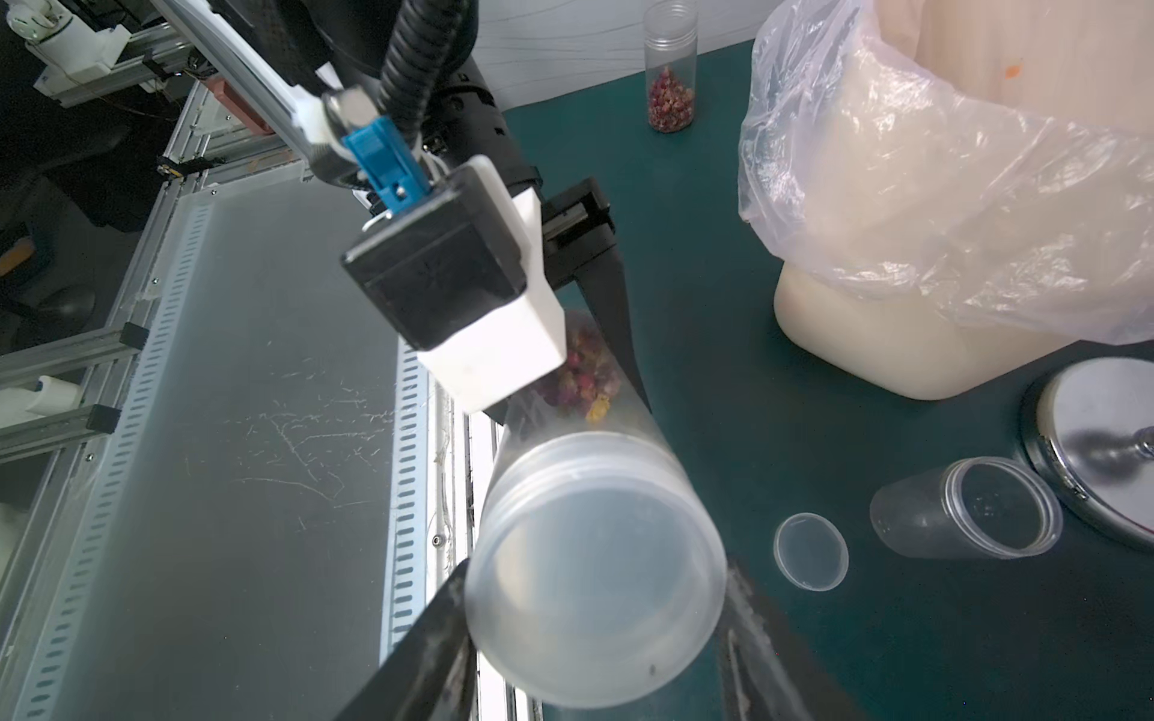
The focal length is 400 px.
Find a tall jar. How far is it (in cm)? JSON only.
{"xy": [667, 86], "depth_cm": 51.5}
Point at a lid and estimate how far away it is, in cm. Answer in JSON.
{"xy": [811, 554], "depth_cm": 34.0}
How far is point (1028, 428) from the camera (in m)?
0.35
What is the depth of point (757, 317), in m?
0.44
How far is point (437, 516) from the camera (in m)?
0.40
